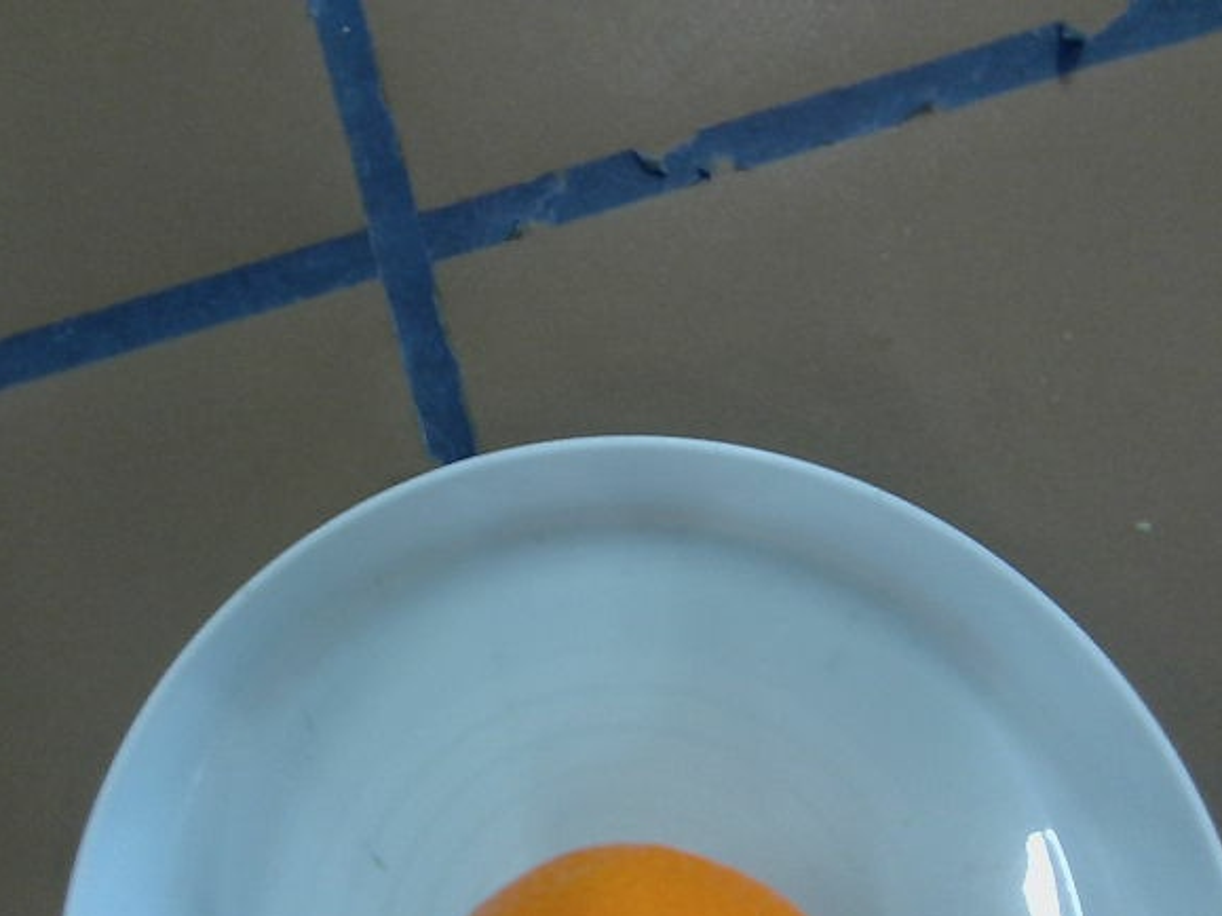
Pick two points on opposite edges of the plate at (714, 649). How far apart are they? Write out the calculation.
True span: about 16.4 cm
Opposite edges: (136, 724), (1155, 724)
Span in pixels = 1155 - 136 = 1019 px
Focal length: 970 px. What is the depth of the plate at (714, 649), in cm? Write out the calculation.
Depth = focal length * true span / span in pixels = 970 * 16.4 / 1019 = 15.6 cm
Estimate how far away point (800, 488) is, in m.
0.158
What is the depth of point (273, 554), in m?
0.182
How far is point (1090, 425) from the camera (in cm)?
16.8
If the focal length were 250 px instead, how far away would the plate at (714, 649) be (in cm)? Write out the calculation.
Depth = focal length * true span / span in pixels = 250 * 16.4 / 1019 = 4.0 cm
